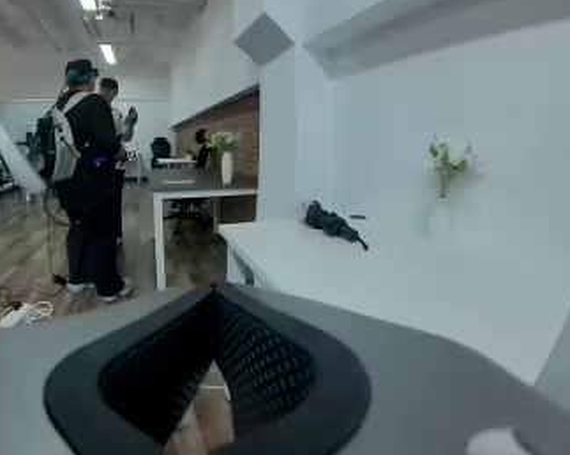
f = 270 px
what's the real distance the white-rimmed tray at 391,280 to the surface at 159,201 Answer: Not in this picture
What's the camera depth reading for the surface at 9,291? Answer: About 4.1 feet
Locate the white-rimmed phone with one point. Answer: Not in view
